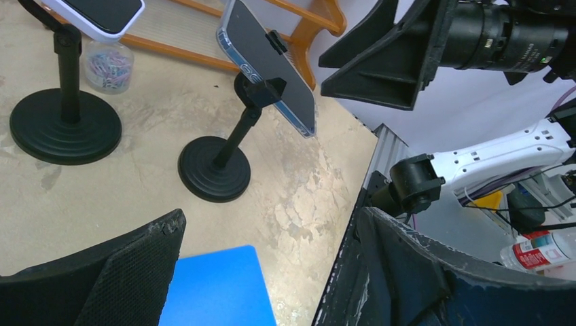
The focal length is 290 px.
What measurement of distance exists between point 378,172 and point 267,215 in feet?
1.038

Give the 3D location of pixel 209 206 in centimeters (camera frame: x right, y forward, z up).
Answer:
(-11.9, 41.9, -5.8)

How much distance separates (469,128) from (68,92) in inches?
31.32

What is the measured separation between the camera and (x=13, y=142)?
0.332 m

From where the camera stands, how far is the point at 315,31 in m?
0.681

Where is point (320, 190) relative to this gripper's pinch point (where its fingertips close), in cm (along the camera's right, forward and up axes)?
(6.1, 40.6, -2.2)

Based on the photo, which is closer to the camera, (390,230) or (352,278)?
(390,230)

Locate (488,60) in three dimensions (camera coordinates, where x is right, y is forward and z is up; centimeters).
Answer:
(17.8, 26.1, 9.6)

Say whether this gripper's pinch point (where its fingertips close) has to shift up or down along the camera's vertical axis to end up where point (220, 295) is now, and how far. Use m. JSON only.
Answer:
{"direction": "down", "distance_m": 0.134}

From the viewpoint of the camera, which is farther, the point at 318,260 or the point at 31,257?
the point at 318,260

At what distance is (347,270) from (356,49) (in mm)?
341

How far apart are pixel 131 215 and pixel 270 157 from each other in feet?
0.807

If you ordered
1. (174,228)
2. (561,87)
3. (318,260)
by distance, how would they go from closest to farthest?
(174,228)
(318,260)
(561,87)

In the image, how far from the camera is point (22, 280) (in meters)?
0.061

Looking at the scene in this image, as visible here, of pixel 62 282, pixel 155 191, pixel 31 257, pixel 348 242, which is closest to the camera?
pixel 62 282

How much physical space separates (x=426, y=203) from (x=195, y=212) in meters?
0.367

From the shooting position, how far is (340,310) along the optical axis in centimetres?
43.5

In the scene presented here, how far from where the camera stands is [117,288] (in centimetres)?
9.0

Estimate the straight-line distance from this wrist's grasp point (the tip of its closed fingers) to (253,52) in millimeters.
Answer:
176

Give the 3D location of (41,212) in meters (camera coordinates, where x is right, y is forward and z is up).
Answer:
(-0.271, 0.312, -0.050)

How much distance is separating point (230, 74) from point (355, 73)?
0.407 m

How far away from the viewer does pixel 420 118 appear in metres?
0.755

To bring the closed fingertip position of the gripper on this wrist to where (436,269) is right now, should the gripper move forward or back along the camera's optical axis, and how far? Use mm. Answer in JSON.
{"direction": "back", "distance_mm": 67}

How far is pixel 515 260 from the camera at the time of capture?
724mm

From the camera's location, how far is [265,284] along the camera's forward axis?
15.65 inches

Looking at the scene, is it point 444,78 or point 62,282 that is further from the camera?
point 444,78

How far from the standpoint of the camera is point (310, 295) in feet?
1.403
